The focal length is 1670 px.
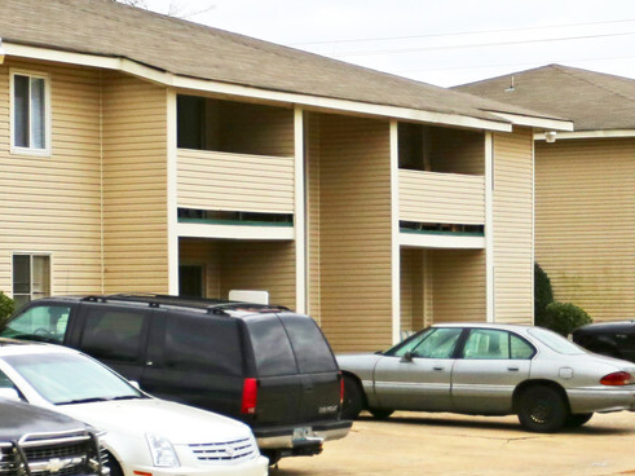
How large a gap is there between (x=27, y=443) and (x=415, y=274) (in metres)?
24.4

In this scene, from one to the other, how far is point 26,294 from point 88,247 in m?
1.47

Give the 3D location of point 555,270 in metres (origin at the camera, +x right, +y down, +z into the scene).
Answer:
(6.10, 0.84, 43.09)

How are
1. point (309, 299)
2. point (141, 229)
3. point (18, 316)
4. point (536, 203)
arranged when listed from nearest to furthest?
point (18, 316) < point (141, 229) < point (309, 299) < point (536, 203)

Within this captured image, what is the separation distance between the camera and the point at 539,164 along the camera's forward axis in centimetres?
4328

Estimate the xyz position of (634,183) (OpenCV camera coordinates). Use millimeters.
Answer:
(7981, -1391, 42297)

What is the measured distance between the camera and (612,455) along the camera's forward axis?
64.8 ft

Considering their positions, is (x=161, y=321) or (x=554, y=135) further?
(x=554, y=135)

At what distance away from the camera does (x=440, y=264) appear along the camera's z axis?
36.2 metres

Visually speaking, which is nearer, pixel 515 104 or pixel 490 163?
pixel 490 163

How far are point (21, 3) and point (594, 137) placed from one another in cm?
1729

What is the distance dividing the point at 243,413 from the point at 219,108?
15818 millimetres

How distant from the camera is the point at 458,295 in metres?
35.8

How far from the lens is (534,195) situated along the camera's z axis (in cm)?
4132

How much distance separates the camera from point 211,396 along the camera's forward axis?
53.4 ft

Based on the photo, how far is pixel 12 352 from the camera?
14908 mm

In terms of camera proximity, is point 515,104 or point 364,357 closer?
point 364,357

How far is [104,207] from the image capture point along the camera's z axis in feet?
91.0

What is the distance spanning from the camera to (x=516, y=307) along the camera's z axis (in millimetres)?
37149

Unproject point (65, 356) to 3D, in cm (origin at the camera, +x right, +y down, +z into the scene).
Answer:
(-231, 108, 1524)

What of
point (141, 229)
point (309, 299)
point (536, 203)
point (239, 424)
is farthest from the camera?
point (536, 203)

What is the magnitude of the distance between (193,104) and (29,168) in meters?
5.19

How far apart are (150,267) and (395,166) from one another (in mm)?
7195
